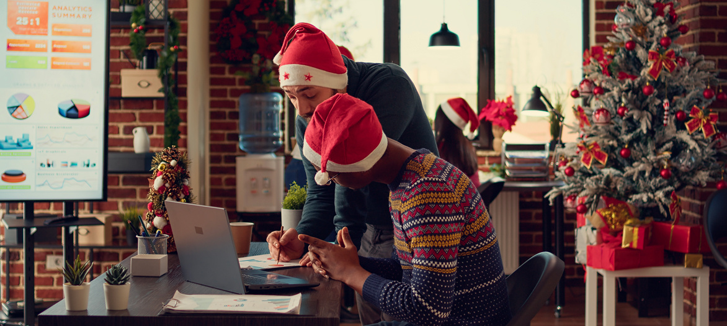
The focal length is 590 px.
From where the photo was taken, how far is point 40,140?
2.50 m

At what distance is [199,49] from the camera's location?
4.09 m

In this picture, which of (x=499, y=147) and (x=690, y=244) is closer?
(x=690, y=244)

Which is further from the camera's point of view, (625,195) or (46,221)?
(625,195)

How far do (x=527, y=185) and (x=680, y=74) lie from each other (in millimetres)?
1084

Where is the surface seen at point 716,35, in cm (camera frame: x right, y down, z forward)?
(213, -77, 354)

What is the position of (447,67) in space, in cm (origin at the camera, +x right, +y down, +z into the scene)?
(66, -75, 462)

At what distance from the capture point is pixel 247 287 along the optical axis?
1300 mm

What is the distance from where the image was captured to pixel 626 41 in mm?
3350

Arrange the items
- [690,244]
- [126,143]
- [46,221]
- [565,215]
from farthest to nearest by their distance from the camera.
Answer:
[565,215] → [126,143] → [690,244] → [46,221]

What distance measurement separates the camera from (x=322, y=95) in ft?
5.10

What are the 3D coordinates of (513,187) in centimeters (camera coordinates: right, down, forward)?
(97, 16, 380)

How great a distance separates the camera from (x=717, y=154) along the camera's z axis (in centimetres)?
335

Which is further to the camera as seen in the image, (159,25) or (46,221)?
(159,25)

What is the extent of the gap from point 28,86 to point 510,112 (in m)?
2.98

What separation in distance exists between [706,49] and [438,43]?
1669mm

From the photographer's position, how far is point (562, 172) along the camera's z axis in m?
3.61

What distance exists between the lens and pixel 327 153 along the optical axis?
1.18 meters

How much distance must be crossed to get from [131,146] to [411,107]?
258 cm

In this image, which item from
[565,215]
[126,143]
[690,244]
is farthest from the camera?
[565,215]

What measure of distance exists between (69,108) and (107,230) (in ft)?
4.05

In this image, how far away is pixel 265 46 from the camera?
4.12 meters

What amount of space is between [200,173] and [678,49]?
3.12 m
